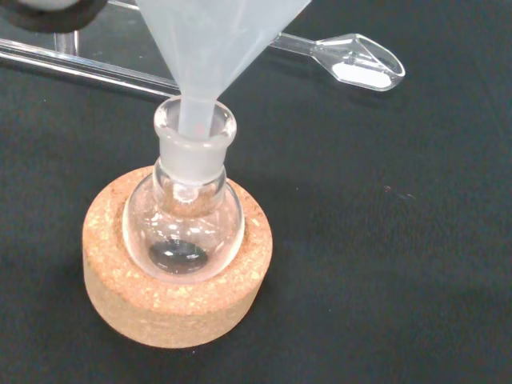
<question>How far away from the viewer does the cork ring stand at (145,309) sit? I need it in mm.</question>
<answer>Measured from the camera, the cork ring stand at (145,309) is 179 mm away.</answer>
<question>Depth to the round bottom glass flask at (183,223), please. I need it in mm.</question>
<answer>The camera sees the round bottom glass flask at (183,223) at a depth of 184 mm.</answer>
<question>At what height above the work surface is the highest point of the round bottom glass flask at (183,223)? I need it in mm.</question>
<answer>The top of the round bottom glass flask at (183,223) is 92 mm above the work surface.</answer>
